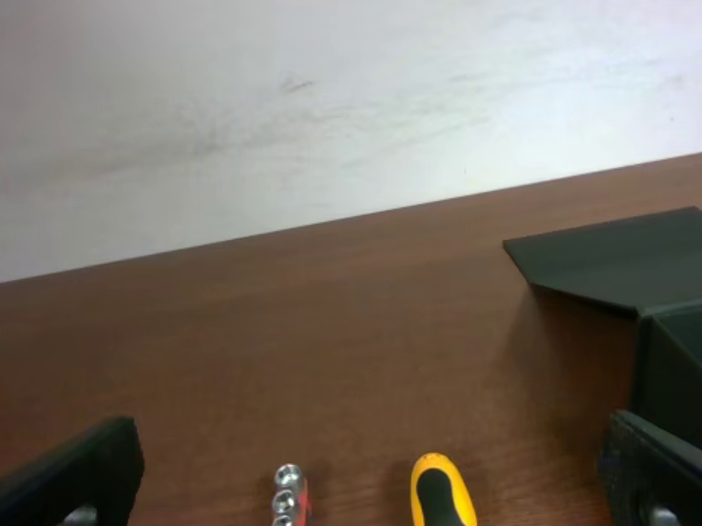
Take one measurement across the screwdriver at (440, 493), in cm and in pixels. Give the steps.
Actual size ~ 2.9 cm
Edges: (412, 495), (469, 493)
Size in the image = sqrt((469 - 412)**2 + (495 - 493)**2) = 57 px
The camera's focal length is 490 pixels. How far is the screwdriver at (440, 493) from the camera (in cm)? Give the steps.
Distance from the camera = focal length * actual size / size in the image = 490 * 2.9 / 57 = 24.9 cm
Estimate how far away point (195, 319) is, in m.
0.47
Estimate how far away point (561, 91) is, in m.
0.58
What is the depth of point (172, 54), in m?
0.53
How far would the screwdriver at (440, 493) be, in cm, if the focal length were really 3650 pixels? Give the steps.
Distance from the camera = focal length * actual size / size in the image = 3650 * 2.9 / 57 = 185.7 cm
